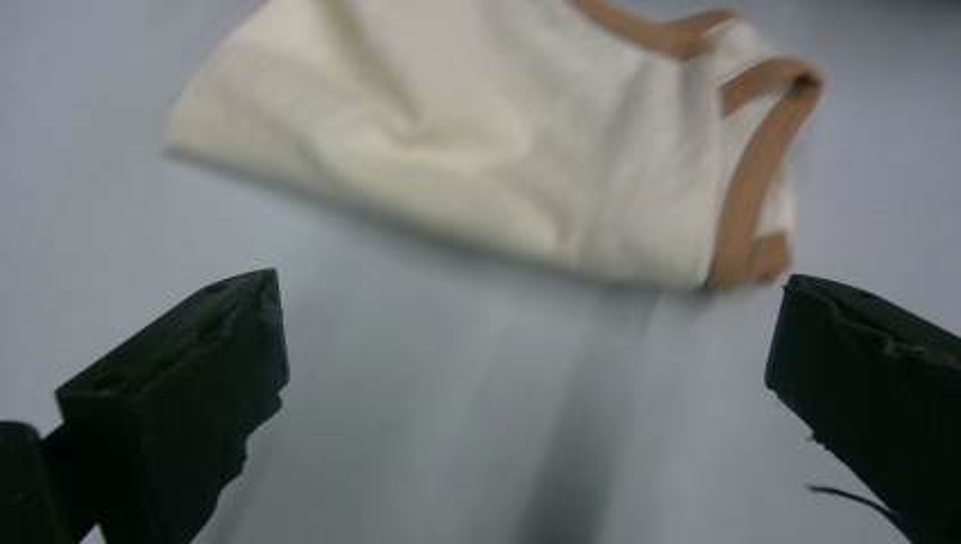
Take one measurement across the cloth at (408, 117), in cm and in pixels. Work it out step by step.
Actual span ≈ 24.6 cm
Edges: (183, 92), (785, 159)
Span in the image = √((785 - 183)² + (159 - 92)²) = 606 px
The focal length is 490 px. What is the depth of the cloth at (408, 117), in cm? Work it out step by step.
Distance = focal length × actual span / span in the image = 490 × 24.6 / 606 = 19.9 cm
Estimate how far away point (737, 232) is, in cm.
16.1
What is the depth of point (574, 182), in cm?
18.6
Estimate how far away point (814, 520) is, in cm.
13.5
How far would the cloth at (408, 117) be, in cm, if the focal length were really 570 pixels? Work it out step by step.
Distance = focal length × actual span / span in the image = 570 × 24.6 / 606 = 23.1 cm
